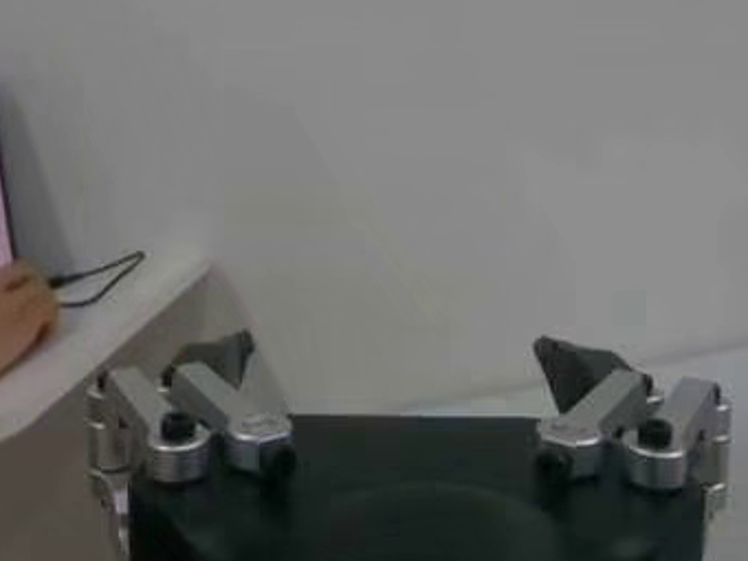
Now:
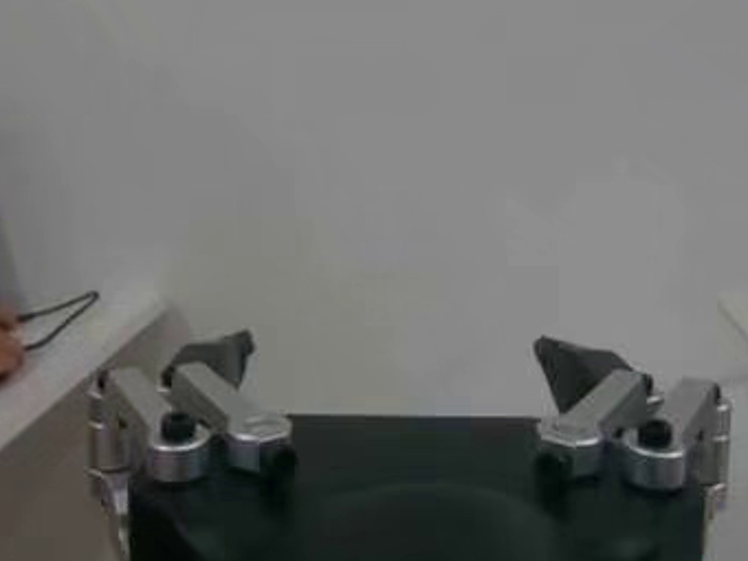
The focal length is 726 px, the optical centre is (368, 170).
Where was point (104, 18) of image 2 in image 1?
out of view
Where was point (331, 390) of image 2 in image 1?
[371, 346]
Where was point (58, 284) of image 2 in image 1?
[107, 242]
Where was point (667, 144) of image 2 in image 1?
[709, 100]
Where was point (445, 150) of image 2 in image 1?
[484, 109]
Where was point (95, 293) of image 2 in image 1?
[141, 254]
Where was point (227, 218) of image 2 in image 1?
[269, 178]
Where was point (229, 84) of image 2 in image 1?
[270, 46]
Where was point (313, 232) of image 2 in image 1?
[353, 191]
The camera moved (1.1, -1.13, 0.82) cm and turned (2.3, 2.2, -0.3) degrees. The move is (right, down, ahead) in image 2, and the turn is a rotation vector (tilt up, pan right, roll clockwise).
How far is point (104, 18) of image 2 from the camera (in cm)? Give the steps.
Same point in image 1: out of view, so can't triangulate
Depth: about 70.0 cm
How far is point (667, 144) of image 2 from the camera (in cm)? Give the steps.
Same point in image 1: (709, 100)
Lens distortion: small
Without the rotation = (709, 100) rotated by (-2.3, -2.2, 0.3) degrees = (675, 132)
Shift in y = 132 - 144 = -12 px
Pixels from centre = 132 - 170 = -38 px
Depth = (focal length * move down - pixels from centre * move ahead) / shift = (726 * (-1.13) - (-38) * 0.82) / (-12) = (-820.38 - (-31.16)) / (-12) = -789.22 / (-12) = 65.8 cm
